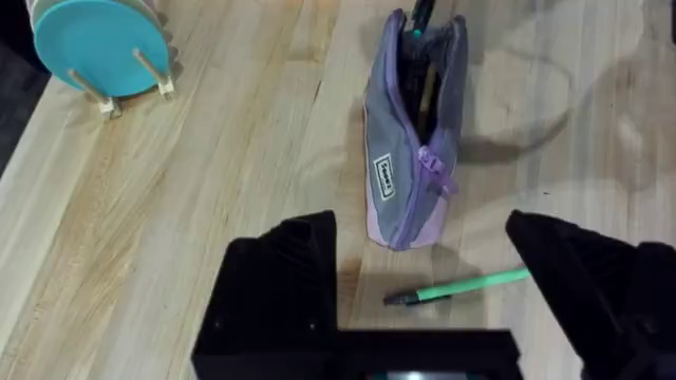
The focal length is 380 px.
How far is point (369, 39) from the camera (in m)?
0.455
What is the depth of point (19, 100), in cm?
142.8
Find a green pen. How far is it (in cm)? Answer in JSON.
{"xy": [426, 295], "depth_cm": 36.3}
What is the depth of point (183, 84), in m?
0.448
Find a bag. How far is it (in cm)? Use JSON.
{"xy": [412, 154], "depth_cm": 31.1}
